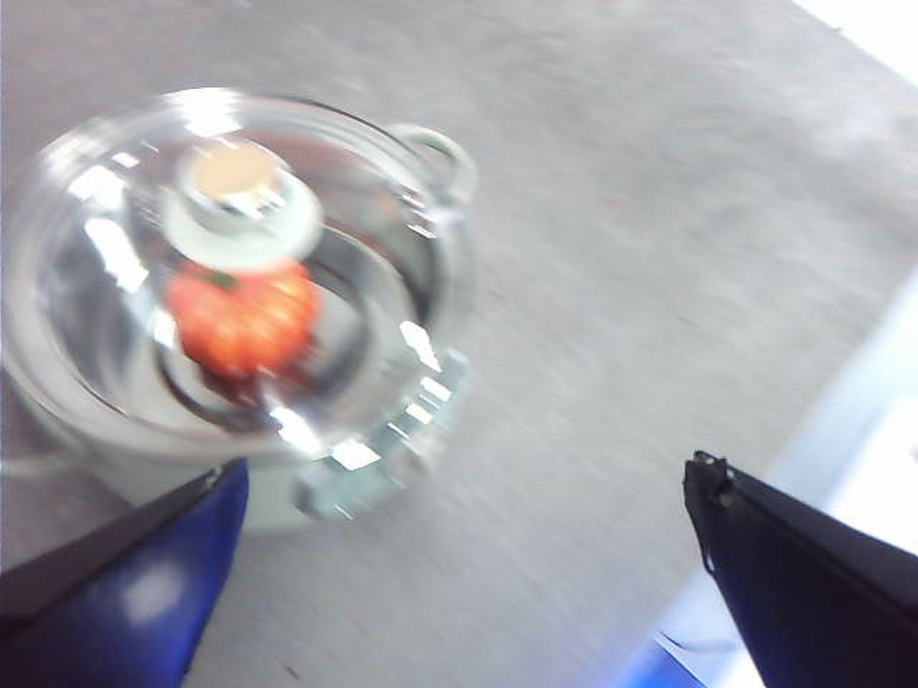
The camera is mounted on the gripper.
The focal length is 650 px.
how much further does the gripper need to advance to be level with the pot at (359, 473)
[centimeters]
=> 18.5
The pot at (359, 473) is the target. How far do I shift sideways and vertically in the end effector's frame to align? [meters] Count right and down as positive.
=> [-0.059, 0.114]
